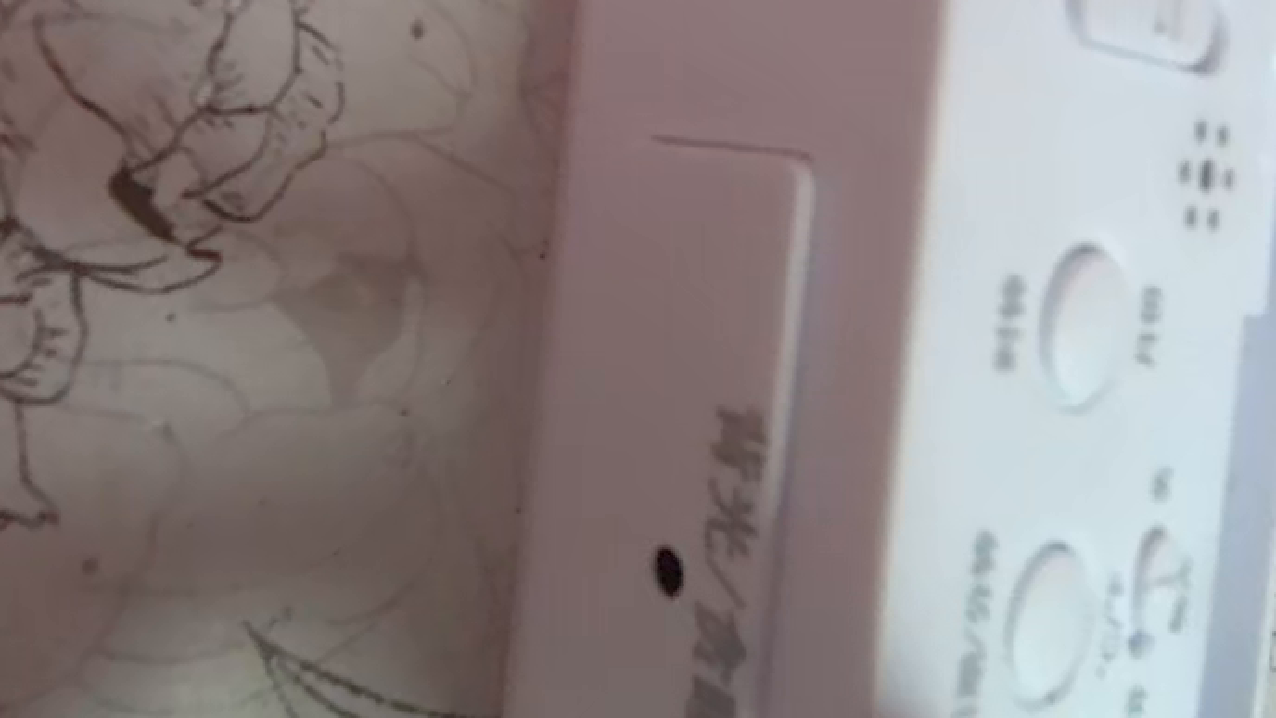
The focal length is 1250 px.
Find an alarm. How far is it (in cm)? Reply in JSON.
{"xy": [944, 347], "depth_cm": 9.0}
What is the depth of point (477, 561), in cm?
12.5
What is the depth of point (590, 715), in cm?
11.1
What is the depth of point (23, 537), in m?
0.10
